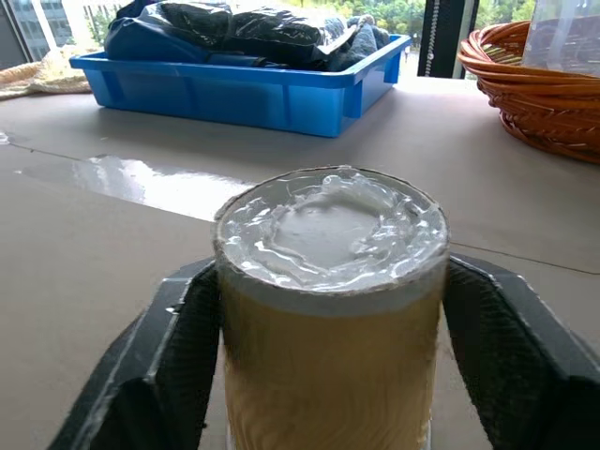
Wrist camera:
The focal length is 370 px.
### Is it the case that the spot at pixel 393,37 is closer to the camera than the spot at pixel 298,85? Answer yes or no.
No.

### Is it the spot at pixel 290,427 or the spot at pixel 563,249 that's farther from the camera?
The spot at pixel 563,249.

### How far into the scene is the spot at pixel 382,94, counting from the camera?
Approx. 43.0cm.

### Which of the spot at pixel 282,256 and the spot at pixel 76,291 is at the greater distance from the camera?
The spot at pixel 76,291.

